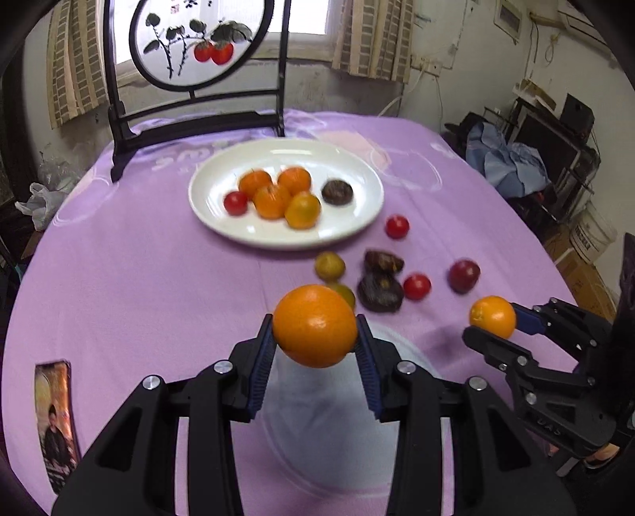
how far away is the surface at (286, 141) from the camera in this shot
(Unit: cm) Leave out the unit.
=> 37.9
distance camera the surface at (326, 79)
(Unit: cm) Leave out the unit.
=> 85.7
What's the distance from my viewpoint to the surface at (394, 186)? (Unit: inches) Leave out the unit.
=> 14.3
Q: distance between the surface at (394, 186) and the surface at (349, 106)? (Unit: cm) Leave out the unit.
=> 87.4
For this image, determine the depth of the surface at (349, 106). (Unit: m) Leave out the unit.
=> 0.982
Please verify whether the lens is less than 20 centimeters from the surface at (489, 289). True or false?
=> False
